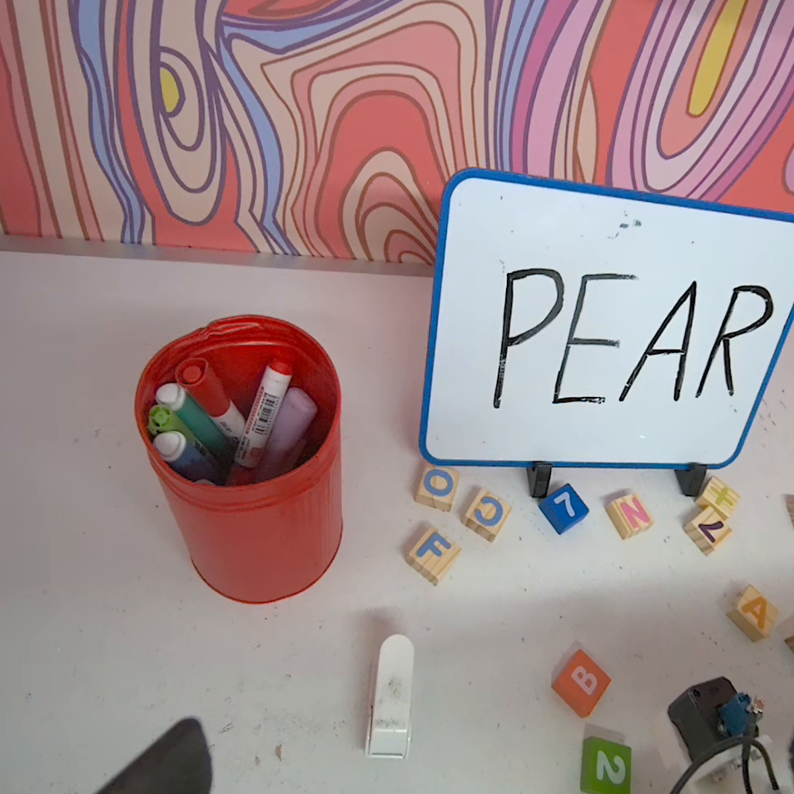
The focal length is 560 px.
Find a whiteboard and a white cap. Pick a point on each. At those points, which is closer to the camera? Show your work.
Whiteboard: pixel (606, 300), depth: about 42.1 cm
White cap: pixel (168, 442), depth: about 28.6 cm
Depths: 28.6 < 42.1
Closer: white cap
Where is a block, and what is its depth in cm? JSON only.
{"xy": [606, 758], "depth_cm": 37.1}
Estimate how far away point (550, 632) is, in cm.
42.1
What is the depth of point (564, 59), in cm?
50.5
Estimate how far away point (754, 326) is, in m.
0.46
